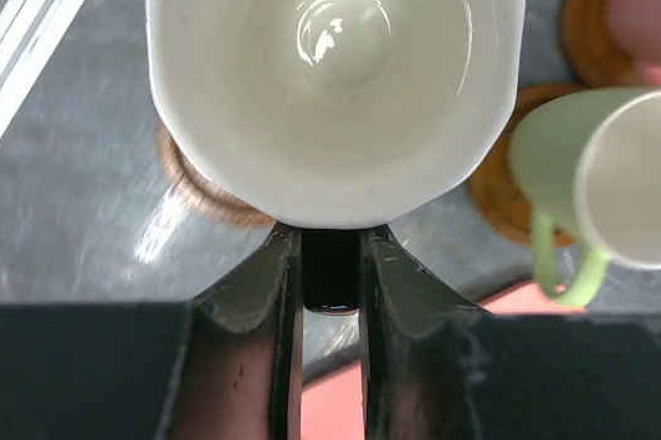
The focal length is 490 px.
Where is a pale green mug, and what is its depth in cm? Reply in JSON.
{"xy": [624, 167], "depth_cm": 26.9}
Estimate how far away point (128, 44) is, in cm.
29.3
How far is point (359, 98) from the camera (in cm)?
13.9
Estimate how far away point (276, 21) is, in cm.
13.4
